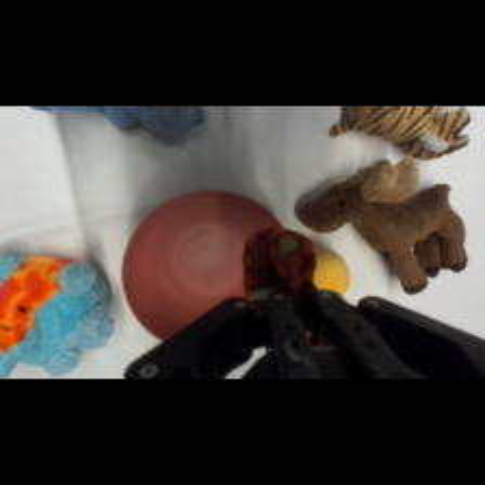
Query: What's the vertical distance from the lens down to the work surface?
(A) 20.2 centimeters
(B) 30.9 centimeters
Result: B
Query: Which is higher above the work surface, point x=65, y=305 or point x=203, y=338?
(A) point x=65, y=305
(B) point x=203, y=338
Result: B
